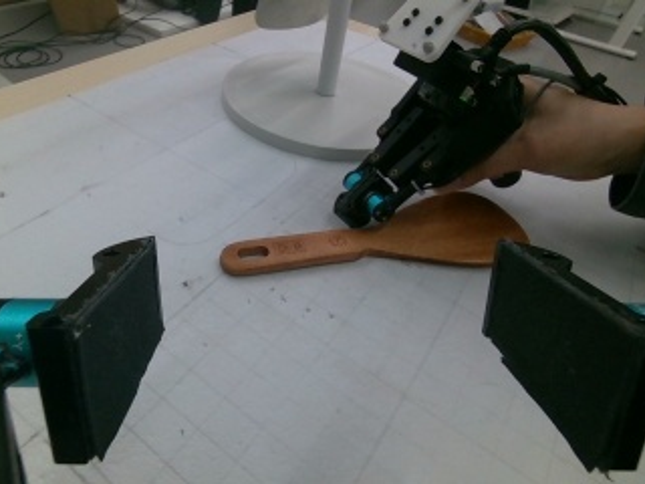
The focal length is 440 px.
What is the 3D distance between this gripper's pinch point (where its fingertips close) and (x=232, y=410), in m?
0.126

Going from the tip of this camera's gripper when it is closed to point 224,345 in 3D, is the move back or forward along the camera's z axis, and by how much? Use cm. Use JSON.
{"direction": "forward", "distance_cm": 11.7}

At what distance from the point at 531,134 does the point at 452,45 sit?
0.082 m

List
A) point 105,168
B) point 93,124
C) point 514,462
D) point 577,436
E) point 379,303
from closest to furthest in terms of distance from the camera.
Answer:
1. point 577,436
2. point 514,462
3. point 379,303
4. point 105,168
5. point 93,124

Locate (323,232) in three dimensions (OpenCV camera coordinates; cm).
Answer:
(0.0, -0.6, 29.6)

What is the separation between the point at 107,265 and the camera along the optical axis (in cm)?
8.0

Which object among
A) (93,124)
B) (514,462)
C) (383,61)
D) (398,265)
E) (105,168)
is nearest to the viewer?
(514,462)

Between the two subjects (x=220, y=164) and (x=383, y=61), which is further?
(x=383, y=61)

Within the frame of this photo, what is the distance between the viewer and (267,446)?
0.646 feet

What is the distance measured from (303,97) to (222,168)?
13.2cm

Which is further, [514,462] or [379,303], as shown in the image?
[379,303]

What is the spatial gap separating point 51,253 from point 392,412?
0.218 meters

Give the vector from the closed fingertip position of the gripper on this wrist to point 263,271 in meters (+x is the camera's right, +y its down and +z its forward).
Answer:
(-0.036, 0.012, 0.157)

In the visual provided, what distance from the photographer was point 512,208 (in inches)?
14.65

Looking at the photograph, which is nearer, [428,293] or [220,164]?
[428,293]

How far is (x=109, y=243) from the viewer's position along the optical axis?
26.7 centimetres

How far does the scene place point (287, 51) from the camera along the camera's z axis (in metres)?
0.501

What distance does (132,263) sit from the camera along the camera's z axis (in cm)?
8.1

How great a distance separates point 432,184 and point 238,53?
0.335 meters

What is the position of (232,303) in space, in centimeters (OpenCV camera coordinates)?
(-5.3, 3.6, 25.1)

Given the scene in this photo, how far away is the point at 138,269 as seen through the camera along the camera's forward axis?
8.3 cm

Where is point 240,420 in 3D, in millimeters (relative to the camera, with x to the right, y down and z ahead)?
(-39, 84, 203)

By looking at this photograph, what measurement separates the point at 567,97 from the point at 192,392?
29.1cm

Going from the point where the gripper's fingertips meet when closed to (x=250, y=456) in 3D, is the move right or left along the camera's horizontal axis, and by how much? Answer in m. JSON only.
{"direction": "left", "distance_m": 0.031}

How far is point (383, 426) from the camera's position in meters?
0.215

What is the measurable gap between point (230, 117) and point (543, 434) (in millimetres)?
332

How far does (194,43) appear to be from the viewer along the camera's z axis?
1.693 feet
